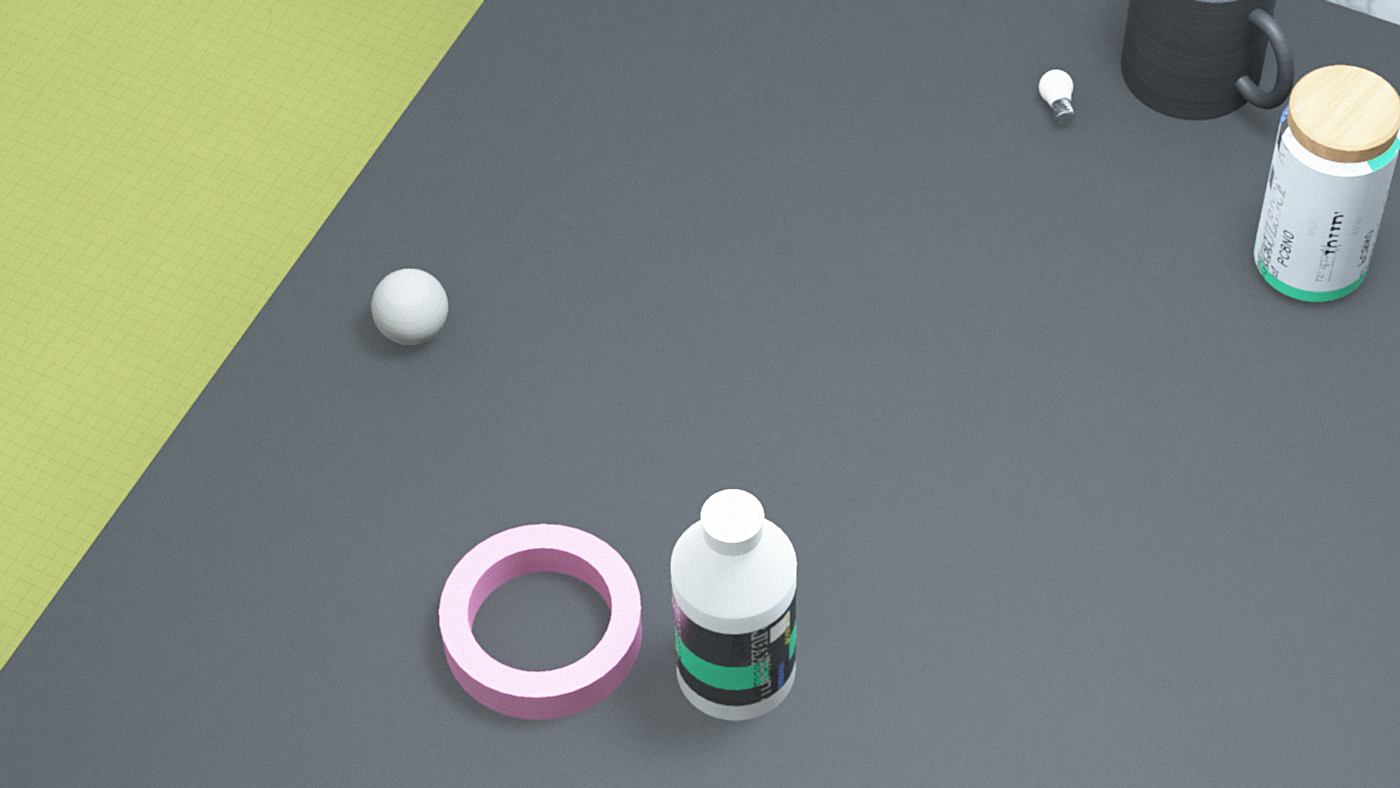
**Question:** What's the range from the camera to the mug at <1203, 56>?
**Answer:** 175 cm or so.

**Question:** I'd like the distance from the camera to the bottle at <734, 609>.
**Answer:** I'd say 148 cm.

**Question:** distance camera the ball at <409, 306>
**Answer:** I'd estimate 168 cm.

